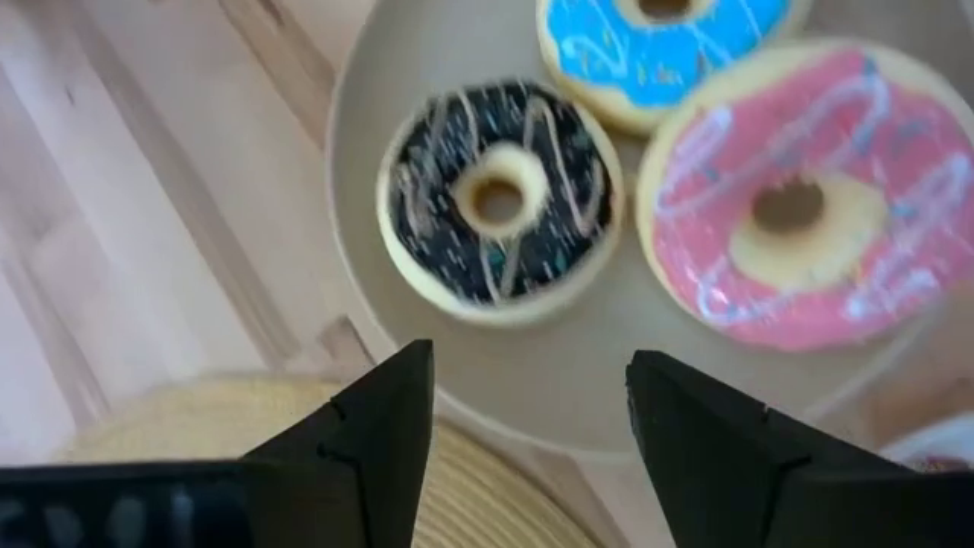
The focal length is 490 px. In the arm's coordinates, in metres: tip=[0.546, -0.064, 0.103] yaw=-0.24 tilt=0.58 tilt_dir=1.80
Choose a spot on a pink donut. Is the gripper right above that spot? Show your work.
Pink donut: at (805, 198)
Spot straight below the gripper: (576, 362)
Error right in the picture ≈ 0.067 m
Error up in the picture ≈ 0.043 m
Picture right, in the arm's axes = (cos(yaw), sin(yaw)) = (cos(-0.24), sin(-0.24)) = (0.971, -0.238)
Picture up, in the arm's axes = (-sin(yaw), cos(yaw)) = (0.238, 0.971)
Move = error right × picture right + error up × picture up = 0.067 × (0.971, -0.238) + 0.043 × (0.238, 0.971) = (0.075, 0.026) m
Goal = tip + move = (0.546, -0.064) + (0.075, 0.026) = (0.621, -0.038) m
Length of the move = √(0.075² + 0.026²) = 0.079 m
Lined up (within 0.02 m)? 0.079 ≥ 0.02, so no
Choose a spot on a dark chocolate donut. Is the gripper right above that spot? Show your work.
Dark chocolate donut: at (498, 192)
Spot straight below the gripper: (576, 362)
Error right in the picture ≈ -0.021 m
Error up in the picture ≈ 0.056 m
Picture right, in the arm's axes = (cos(yaw), sin(yaw)) = (cos(-0.24), sin(-0.24)) = (0.971, -0.238)
Picture up, in the arm's axes = (-sin(yaw), cos(yaw)) = (0.238, 0.971)
Move = error right × picture right + error up × picture up = -0.021 × (0.971, -0.238) + 0.056 × (0.238, 0.971) = (-0.007, 0.059) m
Goal = tip + move = (0.546, -0.064) + (-0.007, 0.059) = (0.539, -0.005) m
Length of the move = √((-0.007)² + 0.059²) = 0.059 m
Lined up (within 0.02 m)? 0.059 ≥ 0.02, so no
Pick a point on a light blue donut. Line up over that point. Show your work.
Light blue donut: at (656, 44)
Spot straight below the gripper: (576, 362)
Error right in the picture ≈ 0.032 m
Error up in the picture ≈ 0.093 m
Picture right, in the arm's axes = (cos(yaw), sin(yaw)) = (cos(-0.24), sin(-0.24)) = (0.971, -0.238)
Picture up, in the arm's axes = (-sin(yaw), cos(yaw)) = (0.238, 0.971)
Move = error right × picture right + error up × picture up = 0.032 × (0.971, -0.238) + 0.093 × (0.238, 0.971) = (0.053, 0.083) m
Goal = tip + move = (0.546, -0.064) + (0.053, 0.083) = (0.599, 0.019) m
Length of the move = √(0.053² + 0.083²) = 0.098 m
Lined up already (within 0.02 m)? 0.098 ≥ 0.02, so no
